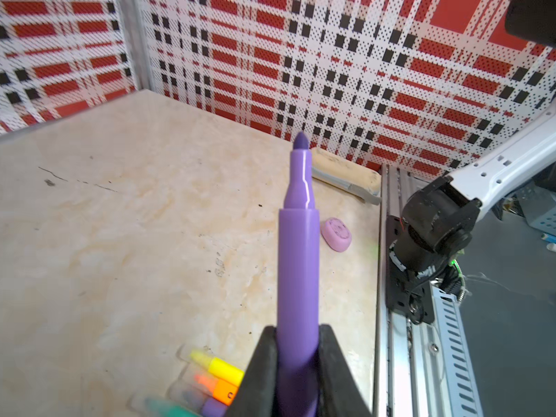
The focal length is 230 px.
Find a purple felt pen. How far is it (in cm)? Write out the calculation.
Pixel: (297, 330)
Opposite edges: (278, 274), (318, 274)
Apparent size = 318 − 278 = 40 px
True size ≈ 1.3 cm
Depth = focal length × true size ÷ apparent size = 230 × 1.3 ÷ 40 = 7.5 cm
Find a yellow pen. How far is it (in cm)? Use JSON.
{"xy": [191, 353], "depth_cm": 26.1}
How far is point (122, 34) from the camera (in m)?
0.608
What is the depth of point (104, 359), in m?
0.242
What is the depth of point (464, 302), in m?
0.381
